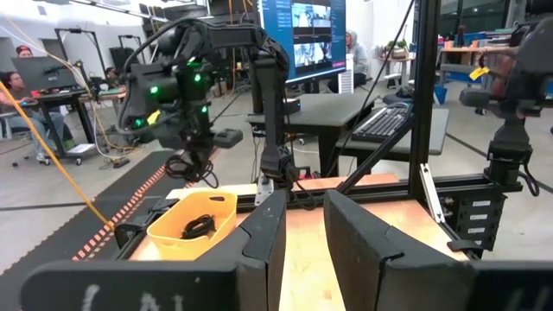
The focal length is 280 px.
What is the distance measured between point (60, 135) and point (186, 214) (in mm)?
4051

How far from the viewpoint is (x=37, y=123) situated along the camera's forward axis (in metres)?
3.589

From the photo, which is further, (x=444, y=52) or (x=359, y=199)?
(x=444, y=52)

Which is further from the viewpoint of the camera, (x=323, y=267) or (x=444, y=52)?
(x=444, y=52)

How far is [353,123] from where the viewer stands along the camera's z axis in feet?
3.639

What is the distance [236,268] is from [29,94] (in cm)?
464.9

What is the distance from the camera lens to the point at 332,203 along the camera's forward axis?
9.0cm

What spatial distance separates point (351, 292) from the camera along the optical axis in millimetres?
78

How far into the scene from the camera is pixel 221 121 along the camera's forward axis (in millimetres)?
5022

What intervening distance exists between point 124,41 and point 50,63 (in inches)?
67.27

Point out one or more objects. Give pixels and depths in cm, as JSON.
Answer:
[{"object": "bin", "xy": [177, 226], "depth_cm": 68.0}]

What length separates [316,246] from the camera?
24.05 inches

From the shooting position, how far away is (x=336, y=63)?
1447mm

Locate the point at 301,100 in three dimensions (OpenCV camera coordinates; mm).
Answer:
(124, -305, 1490)

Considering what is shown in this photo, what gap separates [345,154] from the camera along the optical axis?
1033 millimetres

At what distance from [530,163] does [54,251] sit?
413.7cm

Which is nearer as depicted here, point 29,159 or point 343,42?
point 343,42

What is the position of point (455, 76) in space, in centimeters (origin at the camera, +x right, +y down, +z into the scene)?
(308.1, -141.8, 481.8)
